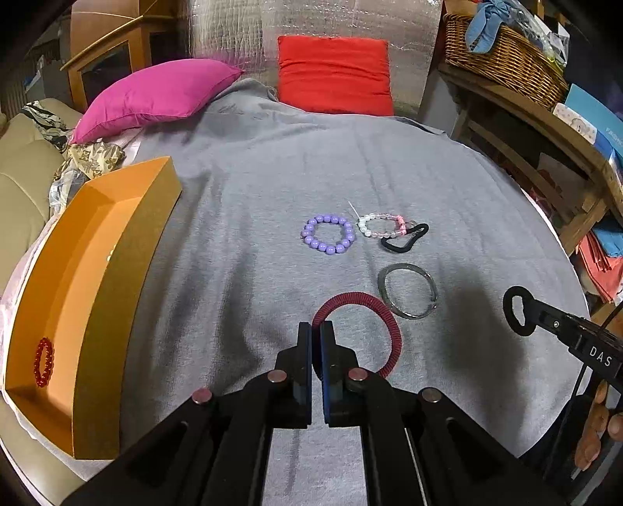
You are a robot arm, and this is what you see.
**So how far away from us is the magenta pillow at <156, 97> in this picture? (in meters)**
Somewhere near 0.298 m.

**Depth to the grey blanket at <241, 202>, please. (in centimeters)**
It's 29.3 cm away.

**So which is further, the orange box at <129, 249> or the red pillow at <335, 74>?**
Farther: the red pillow

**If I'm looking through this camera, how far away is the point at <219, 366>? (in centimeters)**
Its depth is about 17.0 cm.

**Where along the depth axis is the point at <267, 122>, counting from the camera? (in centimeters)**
It's 46.5 cm away.

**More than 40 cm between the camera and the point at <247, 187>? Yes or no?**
No

